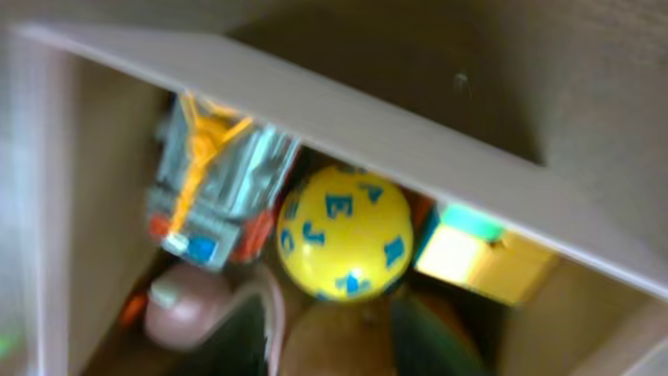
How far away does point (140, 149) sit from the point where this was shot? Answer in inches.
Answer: 5.6in, roughly.
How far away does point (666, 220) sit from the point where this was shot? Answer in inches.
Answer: 6.9in, roughly.
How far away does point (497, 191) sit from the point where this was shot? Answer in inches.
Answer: 3.9in, roughly.
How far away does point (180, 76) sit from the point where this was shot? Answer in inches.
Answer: 3.4in, roughly.
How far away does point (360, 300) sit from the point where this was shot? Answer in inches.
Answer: 5.8in, roughly.
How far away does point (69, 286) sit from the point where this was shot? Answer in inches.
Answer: 5.3in, roughly.
